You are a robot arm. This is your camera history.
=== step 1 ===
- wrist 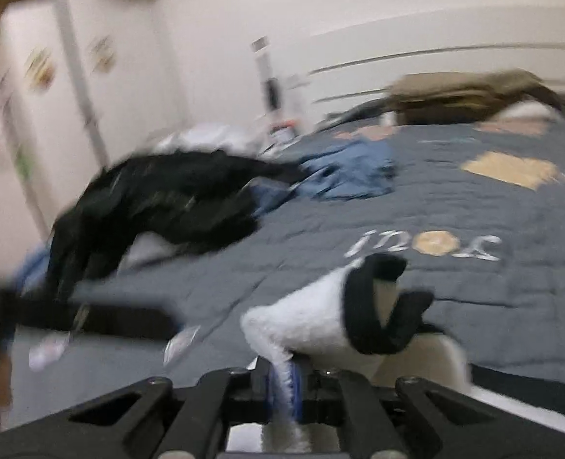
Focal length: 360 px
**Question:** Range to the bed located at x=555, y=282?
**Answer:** Around 30.4cm

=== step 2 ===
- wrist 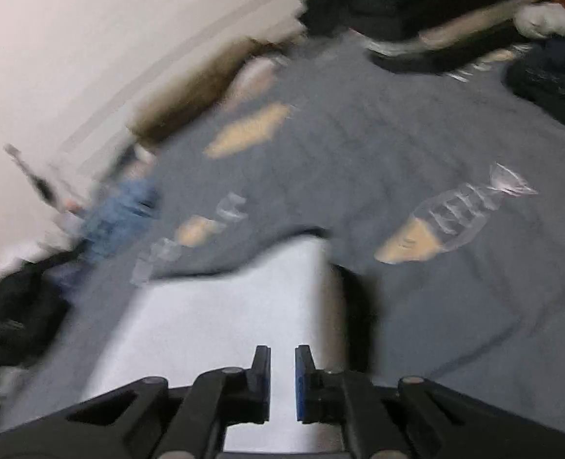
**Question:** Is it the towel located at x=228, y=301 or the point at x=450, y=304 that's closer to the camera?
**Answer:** The point at x=450, y=304

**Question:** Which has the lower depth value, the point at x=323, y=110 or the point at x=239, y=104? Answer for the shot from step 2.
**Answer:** The point at x=323, y=110

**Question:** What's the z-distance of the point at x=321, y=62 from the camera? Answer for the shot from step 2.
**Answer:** Around 101.3cm

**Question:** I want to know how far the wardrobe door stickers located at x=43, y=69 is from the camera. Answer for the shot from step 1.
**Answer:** Around 165.5cm

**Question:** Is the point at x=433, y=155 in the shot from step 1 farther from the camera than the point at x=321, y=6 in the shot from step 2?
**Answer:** No

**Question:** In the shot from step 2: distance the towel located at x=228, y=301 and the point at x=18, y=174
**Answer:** Around 217.3cm

